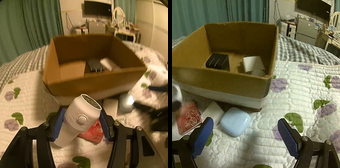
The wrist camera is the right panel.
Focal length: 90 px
[request] What's the minimum gripper opening that fits around the pale blue case at x=236, y=123? Report lengths in centimeters.
[reply] Approx. 4.8 centimeters.
[request] Looking at this photo, is the red rose-patterned card at x=189, y=117 or the box at x=218, y=80 farther from where the picture was taken?
[reply] The red rose-patterned card.
